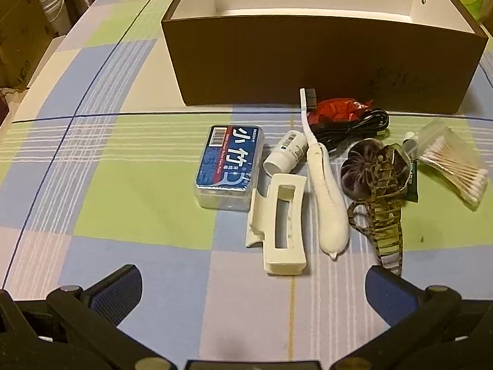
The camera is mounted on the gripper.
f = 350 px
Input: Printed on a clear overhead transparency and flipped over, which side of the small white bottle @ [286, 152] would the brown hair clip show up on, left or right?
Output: left
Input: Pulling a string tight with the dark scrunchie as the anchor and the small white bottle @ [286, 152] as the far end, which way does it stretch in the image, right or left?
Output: left
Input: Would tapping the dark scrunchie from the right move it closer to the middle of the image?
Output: yes
